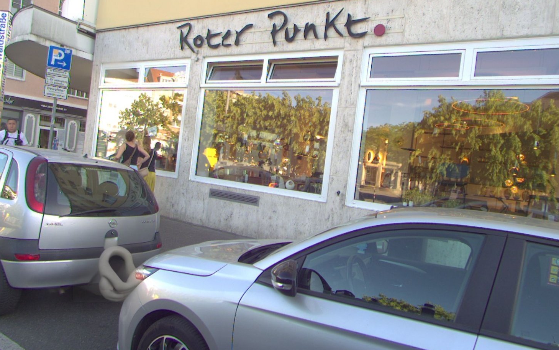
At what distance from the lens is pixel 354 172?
643 cm

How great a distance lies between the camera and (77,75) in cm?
1260

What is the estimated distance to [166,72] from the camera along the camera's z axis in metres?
12.3

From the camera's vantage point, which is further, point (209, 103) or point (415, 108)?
point (415, 108)

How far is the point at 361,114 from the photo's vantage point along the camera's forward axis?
639cm

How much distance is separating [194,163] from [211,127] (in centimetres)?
93

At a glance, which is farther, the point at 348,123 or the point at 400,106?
the point at 400,106

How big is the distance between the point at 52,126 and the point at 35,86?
260 centimetres

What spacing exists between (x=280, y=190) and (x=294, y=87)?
1.87 m

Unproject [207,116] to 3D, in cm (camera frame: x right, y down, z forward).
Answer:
(-160, -125, 844)

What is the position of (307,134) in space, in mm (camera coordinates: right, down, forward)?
(925, -1297, 12613)

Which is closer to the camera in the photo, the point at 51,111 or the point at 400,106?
the point at 400,106

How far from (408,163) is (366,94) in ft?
18.0

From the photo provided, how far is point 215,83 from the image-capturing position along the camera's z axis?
26.5 feet

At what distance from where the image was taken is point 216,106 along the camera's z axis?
8.69 metres

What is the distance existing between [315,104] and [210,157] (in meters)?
5.46

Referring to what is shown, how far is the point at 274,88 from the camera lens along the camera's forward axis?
7.23 meters

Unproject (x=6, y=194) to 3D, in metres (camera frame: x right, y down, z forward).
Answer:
(-2.38, 0.17, 3.30)

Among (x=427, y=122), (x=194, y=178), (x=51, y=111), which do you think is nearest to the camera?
(x=194, y=178)

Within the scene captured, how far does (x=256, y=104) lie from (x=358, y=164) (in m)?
10.3

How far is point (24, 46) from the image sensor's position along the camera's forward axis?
9.58 metres

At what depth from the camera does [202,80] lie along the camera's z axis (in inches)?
324

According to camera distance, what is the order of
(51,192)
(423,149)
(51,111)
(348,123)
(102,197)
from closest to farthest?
(51,192) < (102,197) < (348,123) < (423,149) < (51,111)
